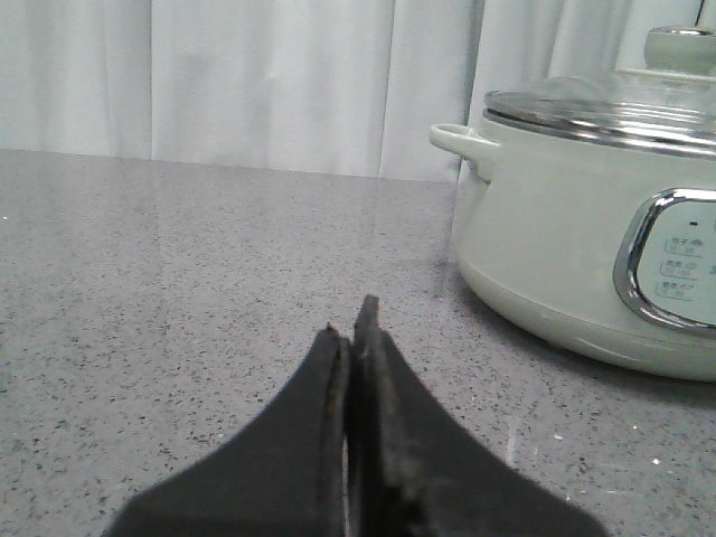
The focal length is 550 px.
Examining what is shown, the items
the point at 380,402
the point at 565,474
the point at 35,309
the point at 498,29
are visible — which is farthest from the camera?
the point at 498,29

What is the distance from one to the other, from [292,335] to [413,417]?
25.9 centimetres

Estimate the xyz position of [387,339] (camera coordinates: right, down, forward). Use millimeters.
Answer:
(6, 20, 116)

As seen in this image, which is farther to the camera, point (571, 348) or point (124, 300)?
point (124, 300)

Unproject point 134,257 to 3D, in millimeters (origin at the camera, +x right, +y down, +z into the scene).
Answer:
(-175, 11, 429)

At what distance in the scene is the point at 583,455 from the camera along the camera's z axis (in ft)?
0.83

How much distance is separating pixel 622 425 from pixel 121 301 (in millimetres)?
302

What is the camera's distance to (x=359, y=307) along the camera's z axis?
379 millimetres

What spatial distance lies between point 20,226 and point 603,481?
1.569 ft

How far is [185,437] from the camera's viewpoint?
0.24 meters

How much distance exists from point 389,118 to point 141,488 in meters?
0.62

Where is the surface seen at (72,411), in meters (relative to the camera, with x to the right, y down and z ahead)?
(-0.131, 0.077, 0.253)

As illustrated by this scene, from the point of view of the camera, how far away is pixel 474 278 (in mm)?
362

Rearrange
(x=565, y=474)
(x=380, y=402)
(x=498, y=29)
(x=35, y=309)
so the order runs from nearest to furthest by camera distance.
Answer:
1. (x=380, y=402)
2. (x=565, y=474)
3. (x=35, y=309)
4. (x=498, y=29)

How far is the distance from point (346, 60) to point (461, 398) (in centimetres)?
55.3

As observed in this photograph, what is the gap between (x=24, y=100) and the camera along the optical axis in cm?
72.7

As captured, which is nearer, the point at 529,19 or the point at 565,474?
the point at 565,474

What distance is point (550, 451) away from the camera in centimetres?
25.2

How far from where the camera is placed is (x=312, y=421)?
0.08 m

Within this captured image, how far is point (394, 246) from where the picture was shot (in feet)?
1.65

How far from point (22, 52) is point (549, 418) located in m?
0.76

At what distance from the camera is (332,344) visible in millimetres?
115

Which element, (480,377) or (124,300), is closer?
(480,377)
